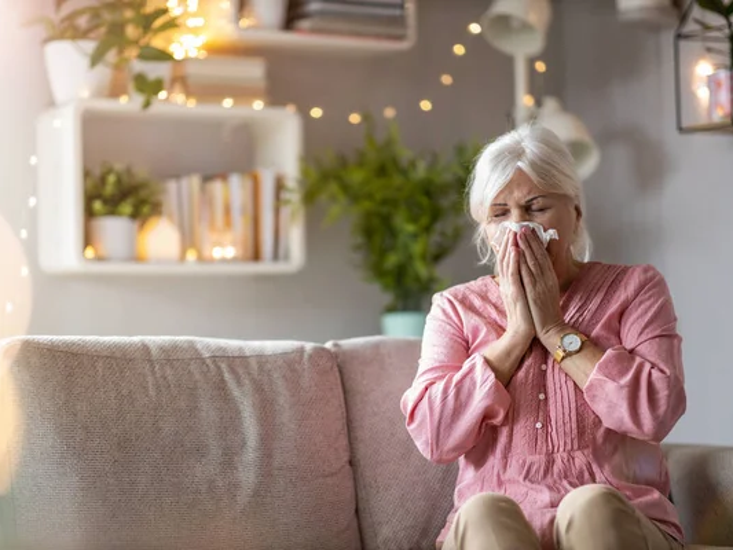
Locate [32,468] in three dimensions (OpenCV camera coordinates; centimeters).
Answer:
(-60, 35, 228)

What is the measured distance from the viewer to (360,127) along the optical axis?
3.99 m

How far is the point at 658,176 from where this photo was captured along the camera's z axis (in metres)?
3.82

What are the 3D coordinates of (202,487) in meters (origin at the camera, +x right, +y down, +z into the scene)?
(-0.31, 0.40, 2.40)

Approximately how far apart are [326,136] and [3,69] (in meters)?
0.99

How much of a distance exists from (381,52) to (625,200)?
0.88 metres

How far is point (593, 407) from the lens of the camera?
2287mm

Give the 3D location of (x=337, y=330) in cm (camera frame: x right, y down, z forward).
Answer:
(-9, 17, 393)

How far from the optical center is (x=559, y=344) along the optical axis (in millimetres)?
2329

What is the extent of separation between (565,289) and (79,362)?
37.1 inches

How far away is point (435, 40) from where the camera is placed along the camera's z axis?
13.5 ft

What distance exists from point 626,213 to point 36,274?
70.0 inches

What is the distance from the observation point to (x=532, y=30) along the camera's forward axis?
12.6 feet

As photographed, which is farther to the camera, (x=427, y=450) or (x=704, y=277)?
(x=704, y=277)

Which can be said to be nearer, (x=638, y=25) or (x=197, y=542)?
(x=197, y=542)

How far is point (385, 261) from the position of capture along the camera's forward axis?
3.69 m

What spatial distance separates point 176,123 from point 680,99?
1446 millimetres

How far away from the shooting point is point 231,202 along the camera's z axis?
3508 mm

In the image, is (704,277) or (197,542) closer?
(197,542)

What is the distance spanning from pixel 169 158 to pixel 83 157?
0.27 metres

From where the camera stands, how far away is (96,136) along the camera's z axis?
11.8 ft
